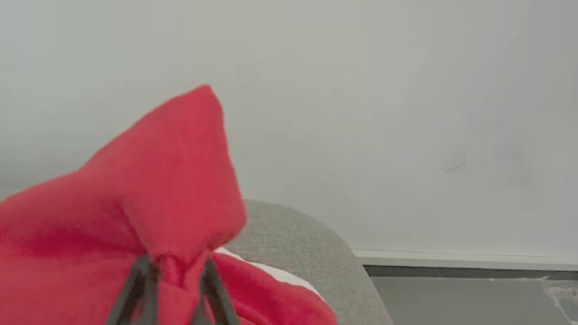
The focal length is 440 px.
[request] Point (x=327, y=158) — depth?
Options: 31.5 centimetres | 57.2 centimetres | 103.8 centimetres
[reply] 57.2 centimetres
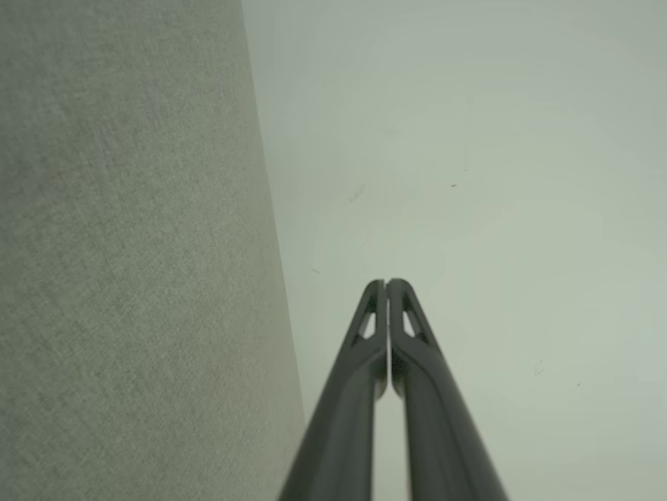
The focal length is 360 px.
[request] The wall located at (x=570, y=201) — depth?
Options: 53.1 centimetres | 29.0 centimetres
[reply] 53.1 centimetres
